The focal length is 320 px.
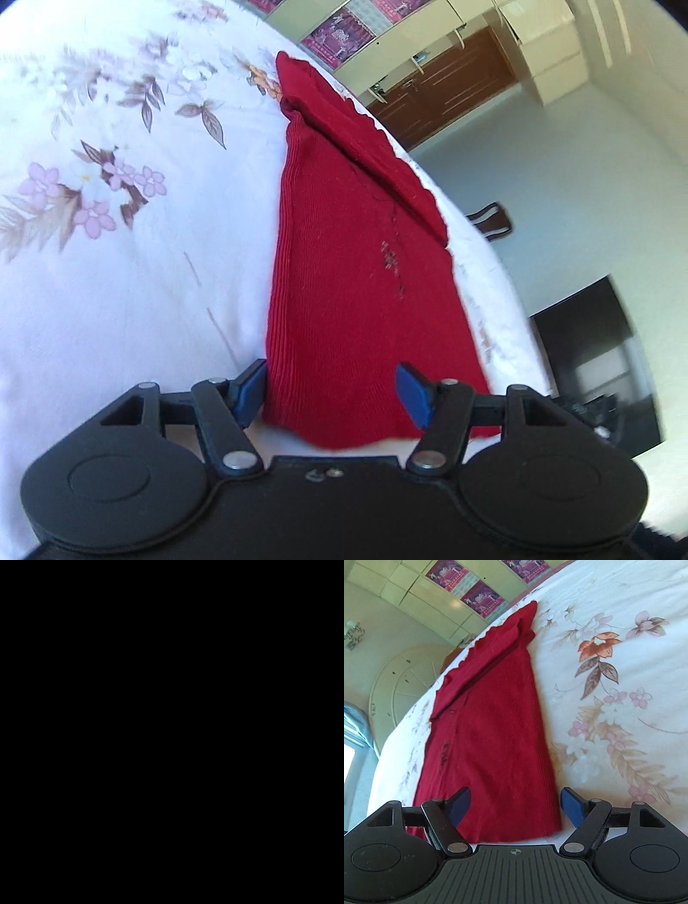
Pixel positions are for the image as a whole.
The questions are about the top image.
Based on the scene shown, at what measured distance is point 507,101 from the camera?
278.0cm

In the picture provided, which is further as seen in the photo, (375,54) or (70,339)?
(375,54)

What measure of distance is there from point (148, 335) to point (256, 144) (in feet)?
0.58

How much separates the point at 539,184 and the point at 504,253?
2.452 feet

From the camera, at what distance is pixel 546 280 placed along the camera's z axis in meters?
2.04

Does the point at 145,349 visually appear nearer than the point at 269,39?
Yes

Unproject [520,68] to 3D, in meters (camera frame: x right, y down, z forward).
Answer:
(1.878, -2.270, 2.283)

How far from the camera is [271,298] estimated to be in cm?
16.8

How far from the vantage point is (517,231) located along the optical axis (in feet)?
7.70

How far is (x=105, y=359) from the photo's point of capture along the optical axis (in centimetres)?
8.5

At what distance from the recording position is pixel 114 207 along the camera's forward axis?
0.358ft

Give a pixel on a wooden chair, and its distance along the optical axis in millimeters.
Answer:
[491, 220], 2561 millimeters

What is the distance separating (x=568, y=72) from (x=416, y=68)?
1.67 m

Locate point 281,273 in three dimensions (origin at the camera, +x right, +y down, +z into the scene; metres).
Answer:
(-0.031, -0.010, 0.178)

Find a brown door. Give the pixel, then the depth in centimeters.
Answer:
(430, 99), 289.3 centimeters

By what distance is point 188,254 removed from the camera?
13.2 centimetres

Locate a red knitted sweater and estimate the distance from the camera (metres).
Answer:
(357, 276), 0.227 metres

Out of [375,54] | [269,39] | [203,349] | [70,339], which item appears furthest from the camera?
[375,54]

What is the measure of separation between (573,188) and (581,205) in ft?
0.63

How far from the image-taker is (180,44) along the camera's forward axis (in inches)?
7.76

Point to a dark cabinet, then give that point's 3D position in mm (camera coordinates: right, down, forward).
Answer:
(593, 345), at (1681, 359, 1572)

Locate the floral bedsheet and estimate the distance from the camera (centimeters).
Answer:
(129, 241), 10.9 centimeters
